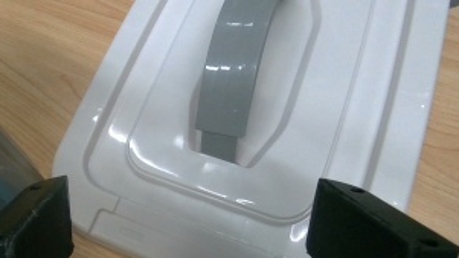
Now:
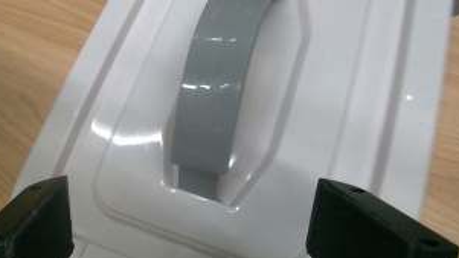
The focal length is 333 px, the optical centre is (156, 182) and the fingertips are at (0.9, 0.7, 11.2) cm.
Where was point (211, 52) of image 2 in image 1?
[231, 36]
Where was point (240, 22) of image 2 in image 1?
[256, 10]
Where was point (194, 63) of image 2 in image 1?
[216, 46]
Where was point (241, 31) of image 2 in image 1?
[258, 17]
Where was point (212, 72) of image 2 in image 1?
[232, 54]
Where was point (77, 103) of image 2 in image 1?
[111, 82]
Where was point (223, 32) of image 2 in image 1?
[242, 18]
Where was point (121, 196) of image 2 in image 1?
[150, 159]
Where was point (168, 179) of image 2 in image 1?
[192, 144]
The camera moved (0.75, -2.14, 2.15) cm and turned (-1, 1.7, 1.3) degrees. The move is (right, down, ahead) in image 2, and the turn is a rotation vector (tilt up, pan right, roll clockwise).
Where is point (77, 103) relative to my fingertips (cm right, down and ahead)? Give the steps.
Same point in image 1: (111, 82)
Lens distortion: small
With the camera's turn undone = (111, 82) rotated by (1, -1.7, -1.3) degrees = (98, 76)
Parallax in y = 76 - 103 = -27 px
Pixels from centre = 76 - 182 = -106 px
Depth = (focal length * move down - pixels from centre * move ahead) / parallax = (333 * (-2.14) - (-106) * 2.15) / (-27) = (-712.62 - (-227.9)) / (-27) = -484.72 / (-27) = 18.0 cm
Right of the camera = (x - centre x) * depth / focal length = (77 - 156) * 18.0 / 333 = -4.3 cm
Down from the camera = (y - centre y) * depth / focal length = (103 - 182) * 18.0 / 333 = -4.3 cm
From the fingertips = (right, down, depth) - fingertips = (-4.3, -4.3, 18.0) - (0.9, 0.7, 11.2) = (-5.2, -5.0, 6.8) cm
Between the fingers? no
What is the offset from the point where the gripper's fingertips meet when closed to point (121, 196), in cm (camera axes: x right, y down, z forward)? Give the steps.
Same point in image 1: (150, 159)
Lens distortion: small
With the camera's turn undone = (150, 159) rotated by (1, -1.7, -1.3) degrees = (140, 153)
Parallax in y = 153 - 196 = -43 px
Pixels from centre = 153 - 182 = -29 px
Depth = (focal length * move down - pixels from centre * move ahead) / parallax = (333 * (-2.14) - (-29) * 2.15) / (-43) = (-712.62 - (-62.35)) / (-43) = -650.27 / (-43) = 15.1 cm
Right of the camera = (x - centre x) * depth / focal length = (121 - 156) * 15.1 / 333 = -1.6 cm
Down from the camera = (y - centre y) * depth / focal length = (196 - 182) * 15.1 / 333 = 0.6 cm
From the fingertips = (right, down, depth) - fingertips = (-1.6, 0.6, 15.1) - (0.9, 0.7, 11.2) = (-2.5, -0.1, 3.9) cm
Between the fingers? no
